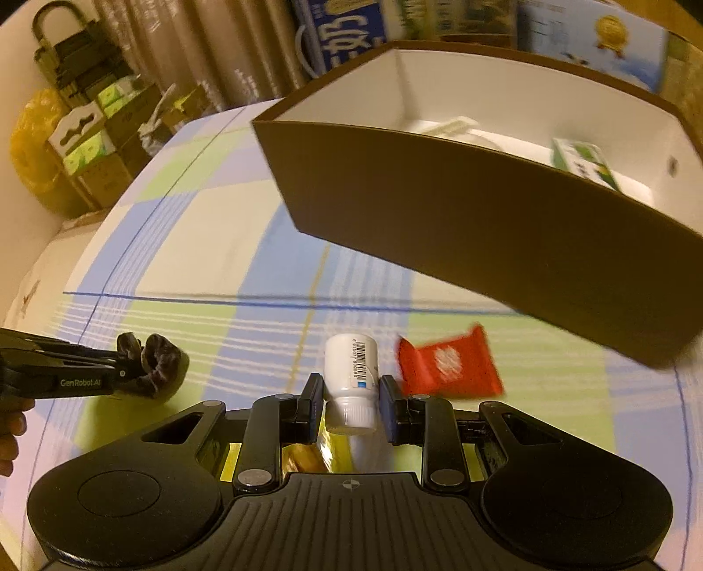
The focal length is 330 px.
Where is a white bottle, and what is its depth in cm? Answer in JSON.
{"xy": [352, 374], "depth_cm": 13.5}
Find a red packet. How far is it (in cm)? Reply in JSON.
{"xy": [448, 365], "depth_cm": 18.4}
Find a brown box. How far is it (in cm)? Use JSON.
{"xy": [483, 220], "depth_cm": 17.0}
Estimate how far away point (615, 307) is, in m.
0.153
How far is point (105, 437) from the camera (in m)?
0.218
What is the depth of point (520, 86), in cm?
27.0
